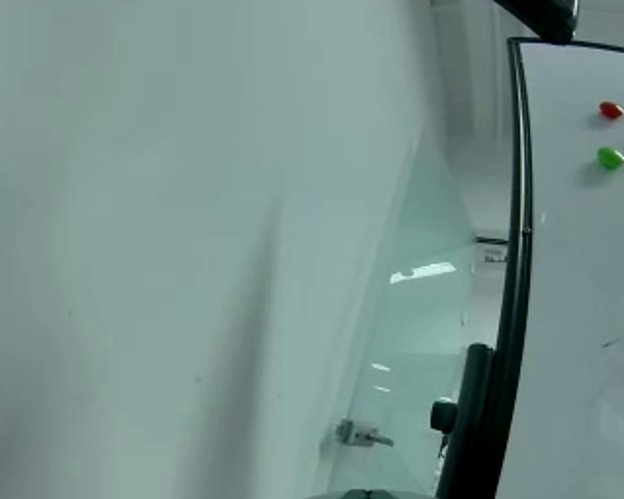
Who's farther from the camera here, point x=593, y=110 or point x=212, y=294? -> Point x=212, y=294.
Under 2 meters from the camera, point x=360, y=126? Yes or no? -> Yes.
What's the depth of point x=617, y=216 in this frame? -> 0.191 meters.
Which is farther out, point x=222, y=134 or point x=98, y=251? -> Point x=222, y=134.
